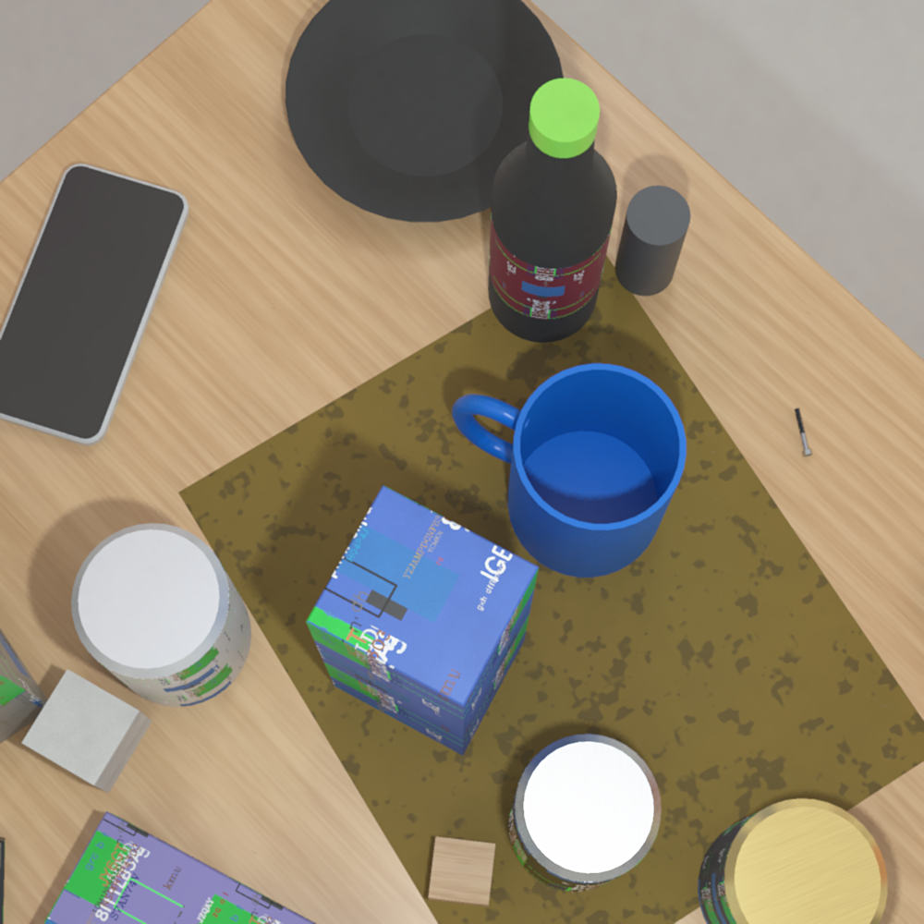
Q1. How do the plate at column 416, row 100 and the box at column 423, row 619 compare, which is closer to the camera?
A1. The box.

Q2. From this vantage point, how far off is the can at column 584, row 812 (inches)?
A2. 34.2 in.

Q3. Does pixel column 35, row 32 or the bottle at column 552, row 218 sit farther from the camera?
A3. Pixel column 35, row 32.

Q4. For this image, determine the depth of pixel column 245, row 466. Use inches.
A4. 40.8 in.

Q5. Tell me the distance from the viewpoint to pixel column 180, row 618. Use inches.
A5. 35.6 in.

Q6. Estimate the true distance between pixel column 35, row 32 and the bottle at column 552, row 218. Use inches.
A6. 46.1 in.

